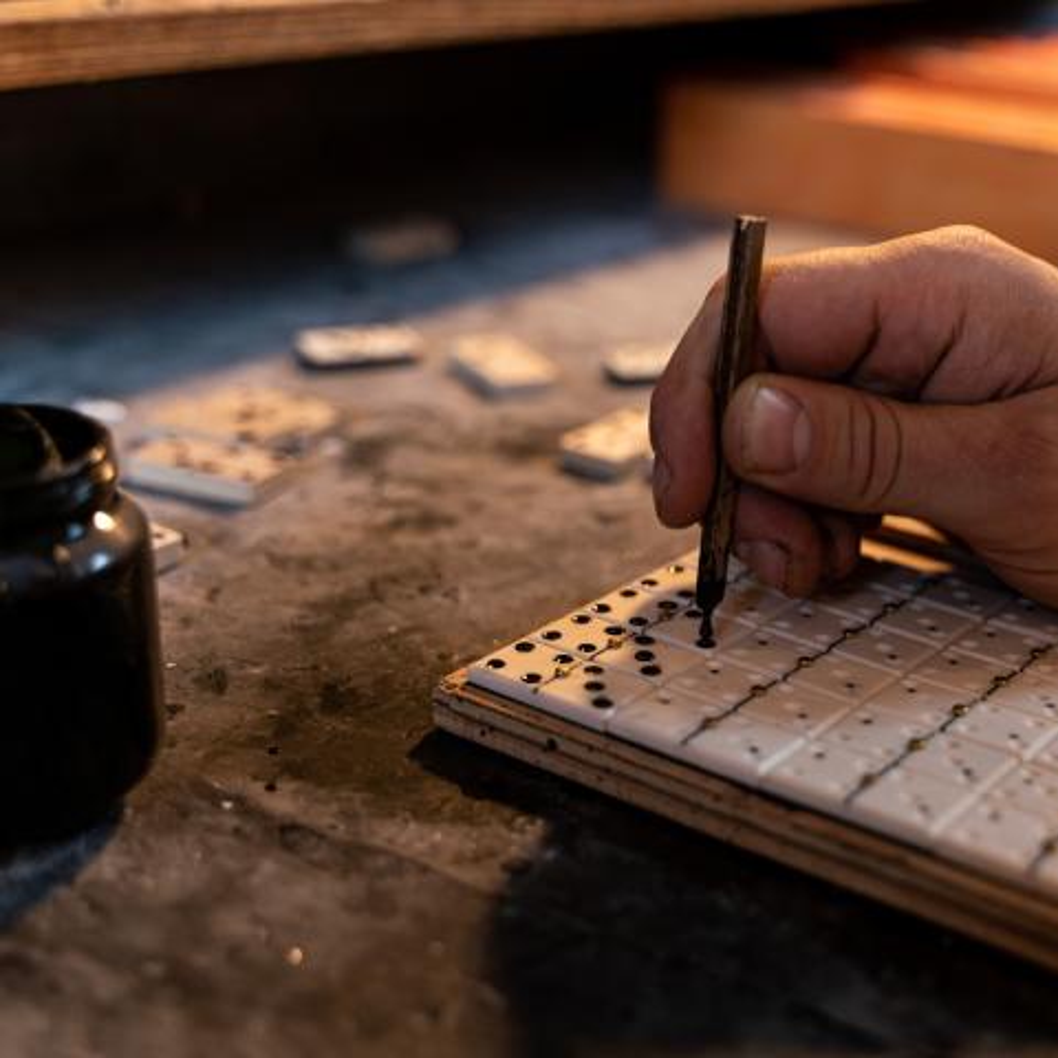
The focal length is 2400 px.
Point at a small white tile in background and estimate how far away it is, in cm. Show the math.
Location: (206, 470)
Opposite edges: (124, 461), (283, 477)
Size in pixels = sqrt((283 - 124)**2 + (477 - 461)**2) = 160 px
Real size ~ 4.4 cm
Distance = focal length * real size / size in pixels = 2400 * 4.4 / 160 = 66.0 cm
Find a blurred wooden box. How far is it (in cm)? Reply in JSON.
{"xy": [918, 162], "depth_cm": 102.2}
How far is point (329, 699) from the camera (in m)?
0.55
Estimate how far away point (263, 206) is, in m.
1.00
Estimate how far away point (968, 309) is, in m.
0.56
